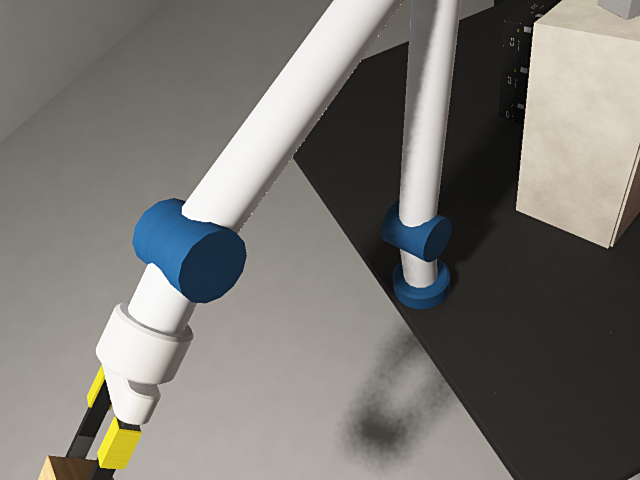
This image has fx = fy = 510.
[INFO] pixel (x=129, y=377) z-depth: 16.8 inches.
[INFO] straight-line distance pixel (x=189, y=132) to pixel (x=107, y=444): 89.4 inches.
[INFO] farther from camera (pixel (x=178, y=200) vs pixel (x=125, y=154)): Pixel (x=125, y=154).
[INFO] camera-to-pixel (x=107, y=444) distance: 16.5 inches.
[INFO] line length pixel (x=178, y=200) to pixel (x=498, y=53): 43.2 inches.
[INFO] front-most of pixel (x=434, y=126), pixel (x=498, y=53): Pixel (x=434, y=126).
